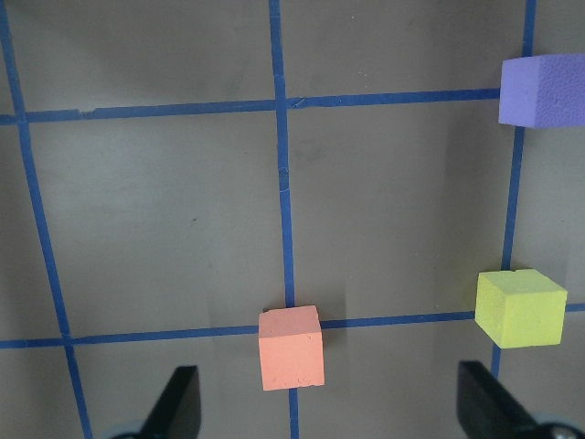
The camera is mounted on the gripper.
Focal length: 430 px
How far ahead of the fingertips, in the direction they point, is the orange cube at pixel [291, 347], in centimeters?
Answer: approximately 23.8 cm
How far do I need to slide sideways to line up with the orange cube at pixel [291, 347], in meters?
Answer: left: 0.016 m
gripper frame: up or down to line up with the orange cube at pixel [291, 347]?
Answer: down
